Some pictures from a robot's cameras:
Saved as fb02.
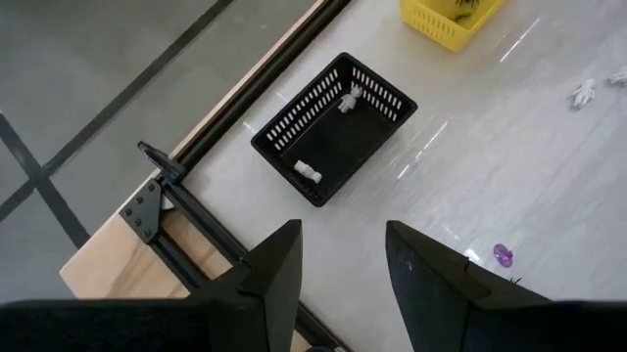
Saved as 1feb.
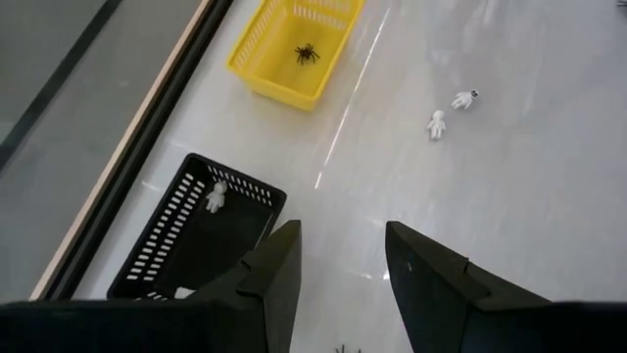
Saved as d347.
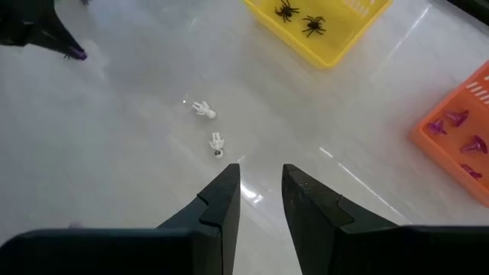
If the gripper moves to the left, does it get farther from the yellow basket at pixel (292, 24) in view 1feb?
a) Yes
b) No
b

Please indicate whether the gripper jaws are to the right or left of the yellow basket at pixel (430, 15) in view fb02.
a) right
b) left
b

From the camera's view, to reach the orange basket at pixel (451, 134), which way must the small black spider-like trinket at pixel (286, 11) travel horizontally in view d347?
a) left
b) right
b

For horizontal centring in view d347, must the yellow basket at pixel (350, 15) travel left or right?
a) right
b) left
b

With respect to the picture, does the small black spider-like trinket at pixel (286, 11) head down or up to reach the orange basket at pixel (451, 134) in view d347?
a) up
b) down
b

